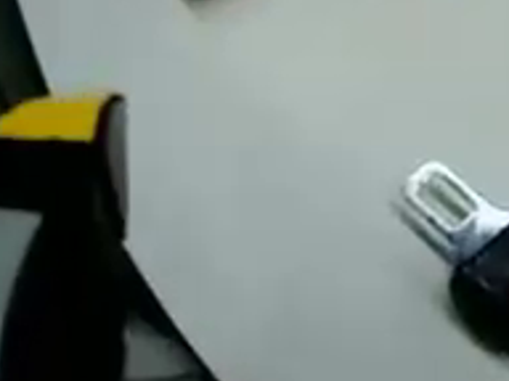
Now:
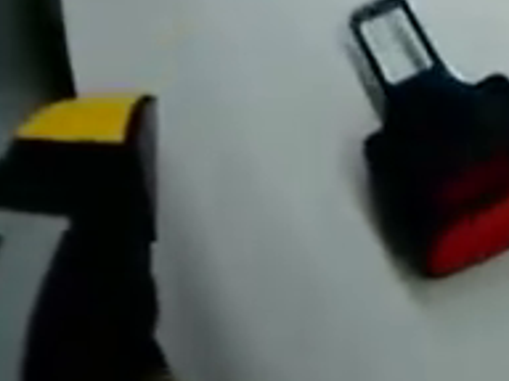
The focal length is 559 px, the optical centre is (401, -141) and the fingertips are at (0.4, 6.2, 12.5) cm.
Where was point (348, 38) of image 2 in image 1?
[401, 206]
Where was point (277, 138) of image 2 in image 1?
[366, 293]
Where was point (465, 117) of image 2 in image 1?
out of view
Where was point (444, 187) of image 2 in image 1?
out of view
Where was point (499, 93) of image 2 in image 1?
out of view
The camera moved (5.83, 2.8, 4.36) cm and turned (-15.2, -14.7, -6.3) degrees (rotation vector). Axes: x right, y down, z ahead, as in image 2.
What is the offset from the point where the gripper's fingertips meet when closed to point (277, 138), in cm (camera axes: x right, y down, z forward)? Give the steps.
Same point in image 1: (366, 293)
Lens distortion: noticeable, but triangulation still works here
Corrected for the turn = (366, 293) rotated by (15.2, 14.7, 6.3) degrees = (472, 96)
Disparity in x = 472 - 277 = 195 px
Pixels from centre = 472 - 401 = 71 px
Depth = (focal length * move right - pixels from centre * move ahead) / disparity = (559 * 5.83 - 71 * 4.36) / 195 = (3258.97 - 309.56) / 195 = 2949.41 / 195 = 15.1 cm
Right of the camera ≈ -3.8 cm
Down from the camera ≈ 8.5 cm
Offset = (right, down, depth) - fingertips = (-3.8, 8.5, 15.1) - (0.4, 6.2, 12.5) = (-4.2, 2.3, 2.6) cm
If I closed now, would that point be between the fingertips? no
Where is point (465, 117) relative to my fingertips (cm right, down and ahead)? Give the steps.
Same point in image 1: out of view, so can't triangulate
Depth ≈ 13.4 cm
Right of the camera ≈ 1.7 cm
Down from the camera ≈ 6.7 cm
Offset = (right, down, depth) - fingertips = (1.7, 6.7, 13.4) - (0.4, 6.2, 12.5) = (1.3, 0.5, 0.9) cm
If I closed now, would that point be between the fingertips? maybe
